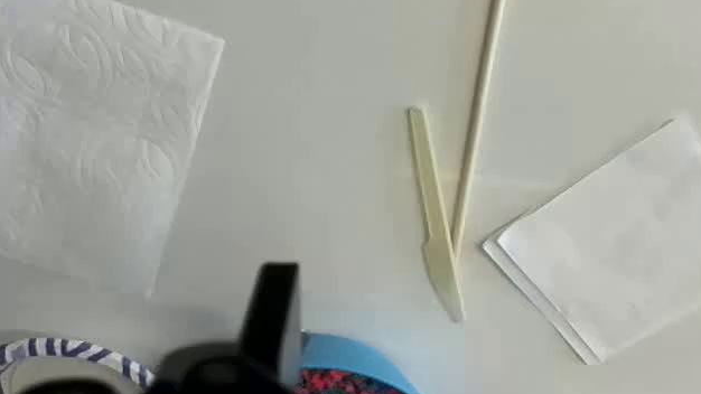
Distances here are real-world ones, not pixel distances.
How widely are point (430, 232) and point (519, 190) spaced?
0.183ft

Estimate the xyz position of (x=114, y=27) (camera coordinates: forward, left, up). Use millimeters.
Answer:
(429, 122, 88)

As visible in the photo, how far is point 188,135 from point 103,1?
3.24 inches

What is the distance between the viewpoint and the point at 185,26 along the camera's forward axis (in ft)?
1.404

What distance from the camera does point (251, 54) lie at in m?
0.433

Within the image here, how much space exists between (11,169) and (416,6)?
24.6cm

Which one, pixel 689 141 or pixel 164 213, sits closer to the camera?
pixel 689 141

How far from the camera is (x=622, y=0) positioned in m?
0.414

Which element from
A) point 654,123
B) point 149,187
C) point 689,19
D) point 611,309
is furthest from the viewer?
point 611,309

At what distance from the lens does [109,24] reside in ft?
1.406

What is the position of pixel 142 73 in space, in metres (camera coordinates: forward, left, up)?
(0.441, 0.110, 0.066)

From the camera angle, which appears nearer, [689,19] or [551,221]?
[689,19]

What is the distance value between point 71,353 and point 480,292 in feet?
0.817

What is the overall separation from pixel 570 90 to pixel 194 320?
0.268 meters

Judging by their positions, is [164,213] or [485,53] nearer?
[485,53]

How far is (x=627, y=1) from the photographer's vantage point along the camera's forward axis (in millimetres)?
414

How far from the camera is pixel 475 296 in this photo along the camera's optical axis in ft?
1.651

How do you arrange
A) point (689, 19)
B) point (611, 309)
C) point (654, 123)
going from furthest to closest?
point (611, 309), point (654, 123), point (689, 19)

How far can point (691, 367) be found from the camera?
0.527 m

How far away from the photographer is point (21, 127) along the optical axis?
0.459m

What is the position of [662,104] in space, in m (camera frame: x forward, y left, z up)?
(0.440, -0.167, 0.050)

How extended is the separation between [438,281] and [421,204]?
5.4 centimetres

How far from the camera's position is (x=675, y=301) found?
502mm
